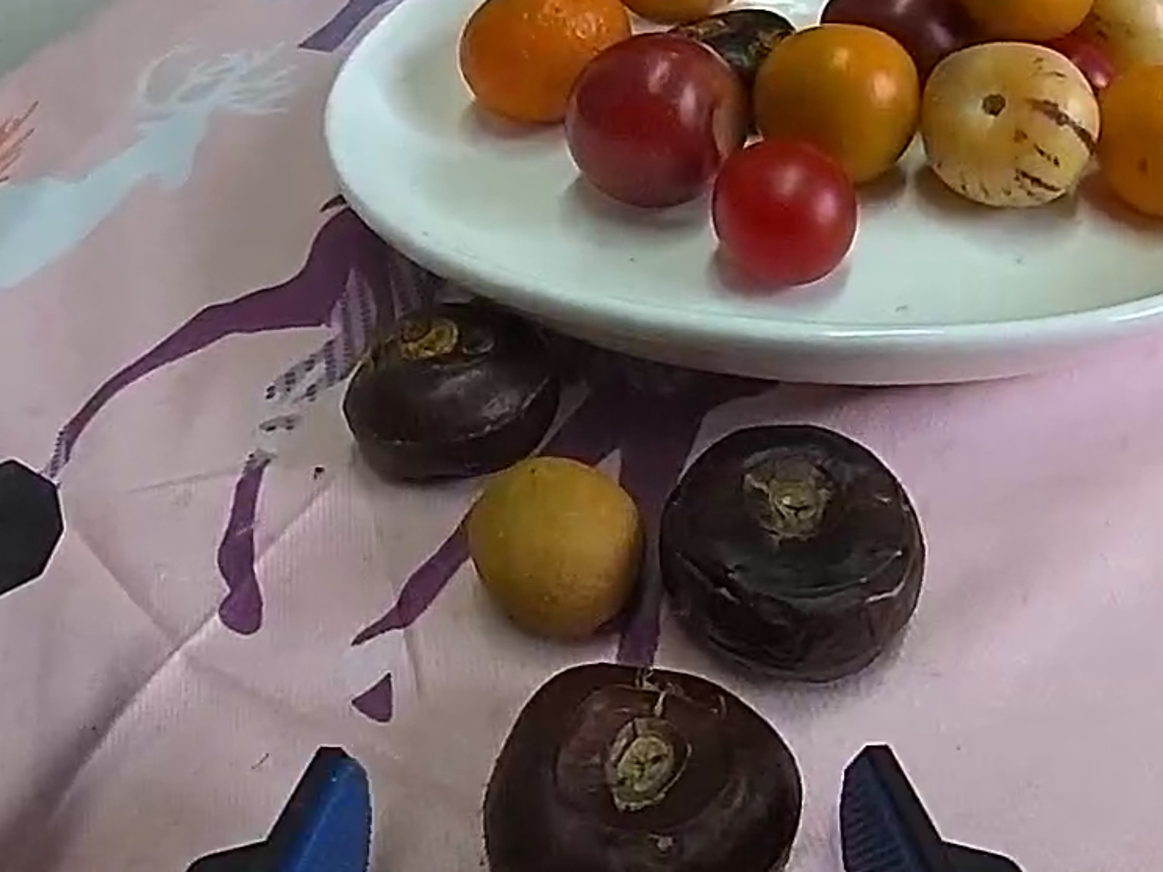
**Question:** For my lab report, what is the width of the small tan round fruit at (555, 538) in centimeters?
**Answer:** 2.6 centimetres

**Question:** Judging by the image, how wide do you think the dark purple fruit at (790, 538) is in centimeters?
**Answer:** 4.0 centimetres

**Question:** closer to camera: the small tan round fruit at (555, 538) or the white plate?
**Answer:** the small tan round fruit

**Question:** Looking at this photo, is the red tomato at (780, 207) or the dark purple fruit at (790, 538) farther from where the picture was taken?
**Answer:** the red tomato

